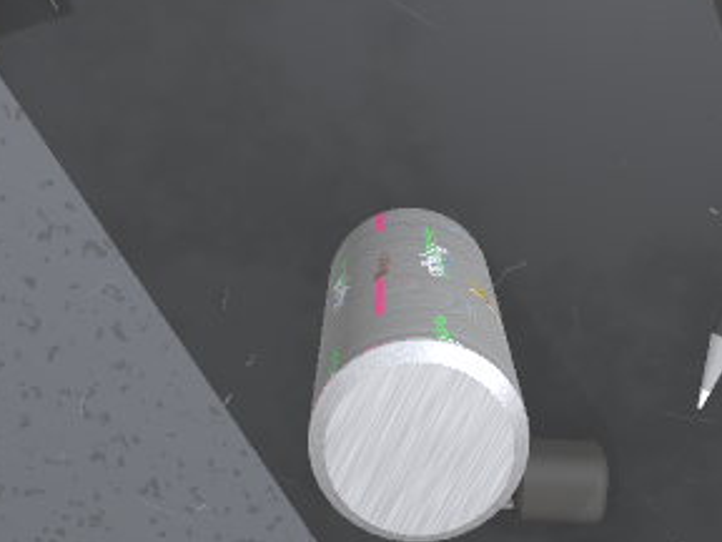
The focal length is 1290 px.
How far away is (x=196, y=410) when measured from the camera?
1.471 ft

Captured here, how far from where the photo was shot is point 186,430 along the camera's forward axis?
451mm

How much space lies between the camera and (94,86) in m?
0.416

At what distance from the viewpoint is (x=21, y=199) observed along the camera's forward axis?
428 millimetres

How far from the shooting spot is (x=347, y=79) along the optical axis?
41.4cm

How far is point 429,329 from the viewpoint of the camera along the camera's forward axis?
0.307 m

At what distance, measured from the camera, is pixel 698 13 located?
40.6cm

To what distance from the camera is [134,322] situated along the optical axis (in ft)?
1.442

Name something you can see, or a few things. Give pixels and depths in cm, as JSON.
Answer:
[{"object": "can", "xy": [414, 382], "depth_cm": 30.0}, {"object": "plug", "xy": [562, 483], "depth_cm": 42.4}]
